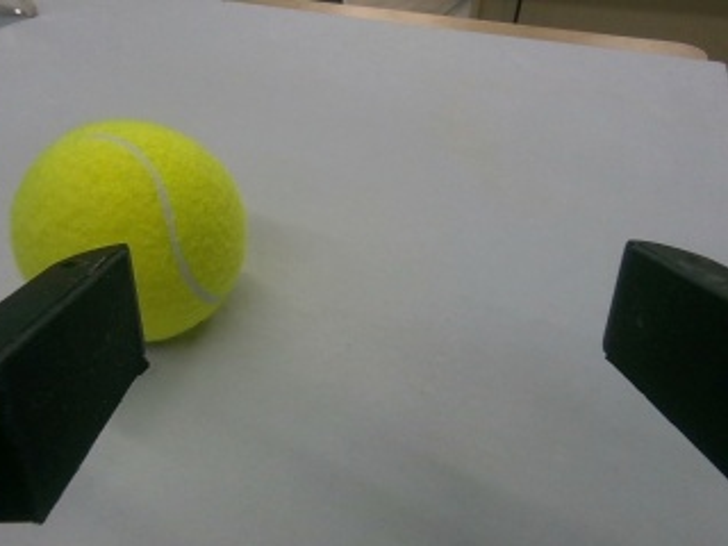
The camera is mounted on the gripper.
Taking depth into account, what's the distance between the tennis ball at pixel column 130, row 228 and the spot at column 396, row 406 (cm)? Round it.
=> My estimate is 9 cm.
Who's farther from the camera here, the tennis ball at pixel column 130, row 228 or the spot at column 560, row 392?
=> It's the spot at column 560, row 392.
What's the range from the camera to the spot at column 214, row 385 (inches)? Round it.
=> 6 in, roughly.
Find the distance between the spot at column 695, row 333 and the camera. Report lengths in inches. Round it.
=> About 3 in from the camera.
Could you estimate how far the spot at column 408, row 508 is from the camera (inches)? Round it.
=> Looks like 5 in.
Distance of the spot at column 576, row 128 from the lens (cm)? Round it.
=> Approximately 26 cm.
